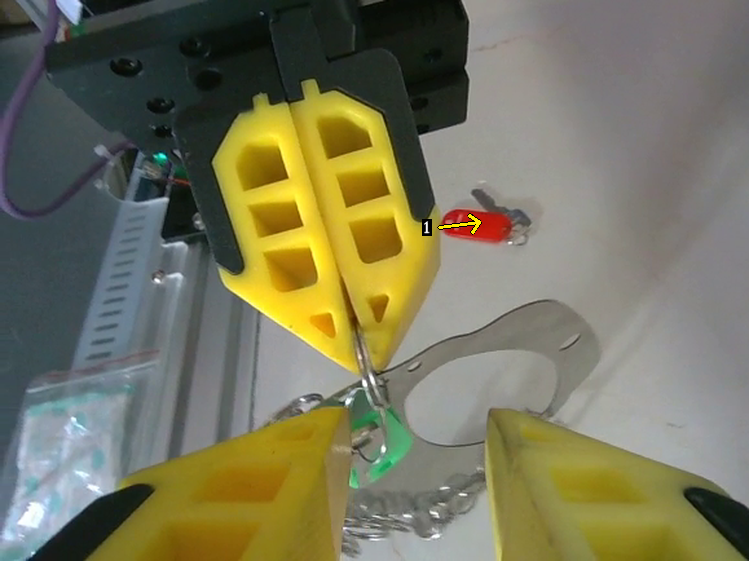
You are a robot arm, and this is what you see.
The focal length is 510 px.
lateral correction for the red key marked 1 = right
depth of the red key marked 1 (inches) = 13.5
